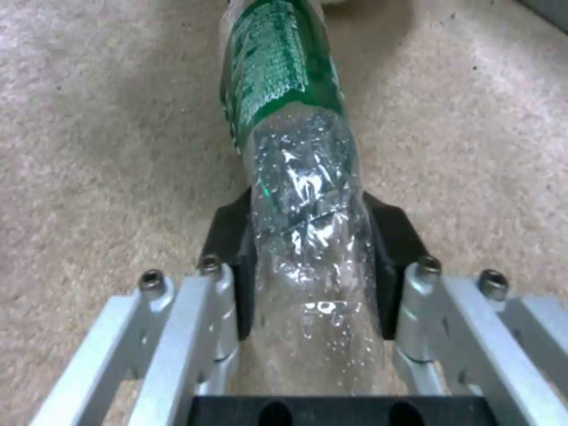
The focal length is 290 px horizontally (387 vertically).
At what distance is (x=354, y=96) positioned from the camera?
0.243m

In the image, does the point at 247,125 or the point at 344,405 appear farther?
the point at 247,125

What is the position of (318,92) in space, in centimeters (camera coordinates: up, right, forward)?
(3.8, 1.4, 11.9)

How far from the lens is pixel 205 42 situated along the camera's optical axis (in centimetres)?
25.9

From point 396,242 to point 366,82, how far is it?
18.6cm

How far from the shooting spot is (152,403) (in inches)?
2.03

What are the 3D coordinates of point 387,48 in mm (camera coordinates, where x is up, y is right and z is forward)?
(120, 100, 278)

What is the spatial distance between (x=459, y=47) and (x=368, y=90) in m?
0.125

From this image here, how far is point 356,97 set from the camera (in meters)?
0.242

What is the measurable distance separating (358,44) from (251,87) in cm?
19.3

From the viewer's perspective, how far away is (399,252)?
92 millimetres

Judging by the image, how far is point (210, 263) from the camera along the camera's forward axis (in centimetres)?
8.6

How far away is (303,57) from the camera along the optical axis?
0.125m

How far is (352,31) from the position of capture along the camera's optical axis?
0.946 feet

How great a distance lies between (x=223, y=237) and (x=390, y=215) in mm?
60

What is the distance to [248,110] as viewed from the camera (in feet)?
0.407

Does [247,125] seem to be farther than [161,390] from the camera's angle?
Yes

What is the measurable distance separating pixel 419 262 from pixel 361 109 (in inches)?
6.58

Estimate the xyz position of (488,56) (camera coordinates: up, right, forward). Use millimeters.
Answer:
(118, 206, 287)

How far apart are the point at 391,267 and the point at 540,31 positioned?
374 millimetres
